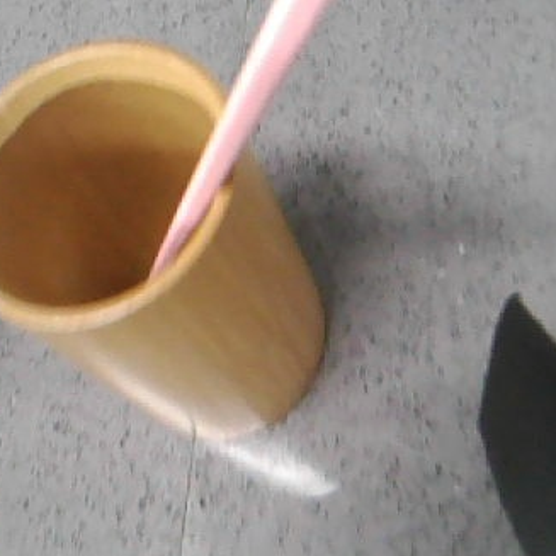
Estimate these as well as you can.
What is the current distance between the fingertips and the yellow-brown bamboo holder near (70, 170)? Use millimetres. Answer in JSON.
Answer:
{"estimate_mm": 155}
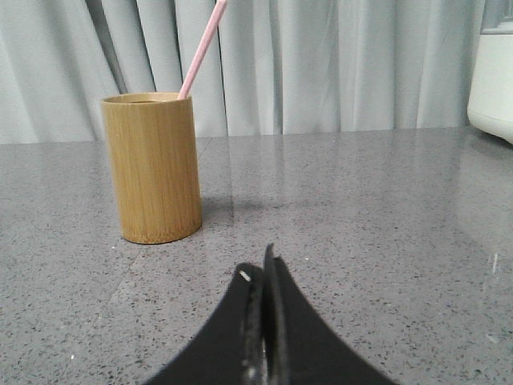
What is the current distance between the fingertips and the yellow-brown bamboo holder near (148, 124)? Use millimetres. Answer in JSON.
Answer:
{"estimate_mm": 247}
